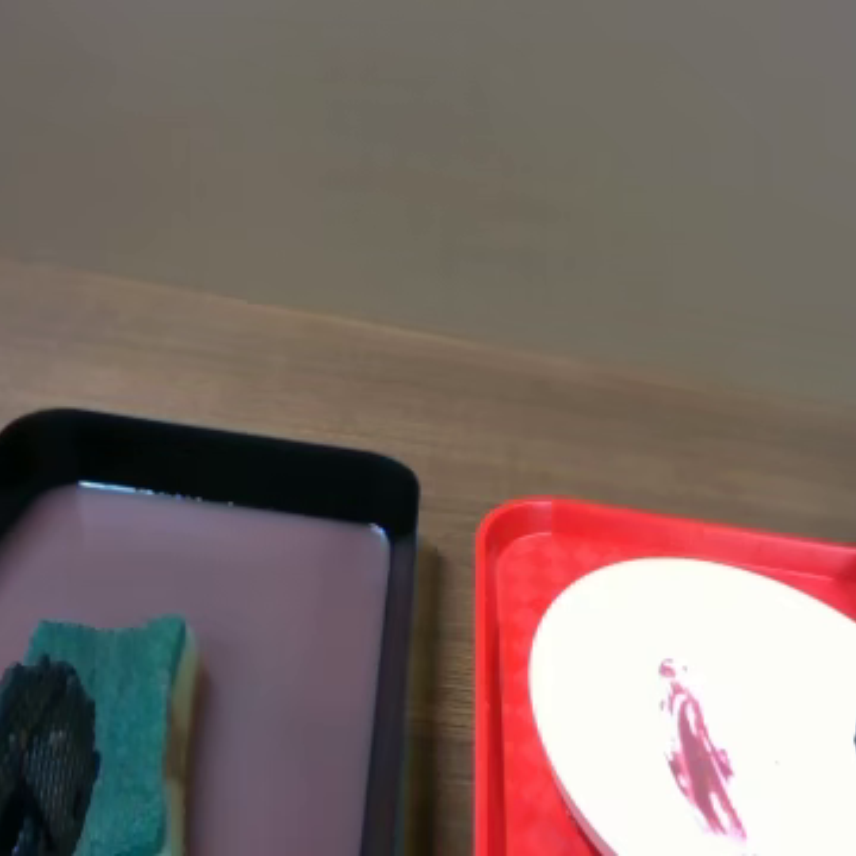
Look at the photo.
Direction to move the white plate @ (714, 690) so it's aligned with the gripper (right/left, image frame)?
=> left
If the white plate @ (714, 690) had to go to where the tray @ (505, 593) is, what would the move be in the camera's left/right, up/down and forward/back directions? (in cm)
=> 8.9 left / 3.5 up / 3.4 forward
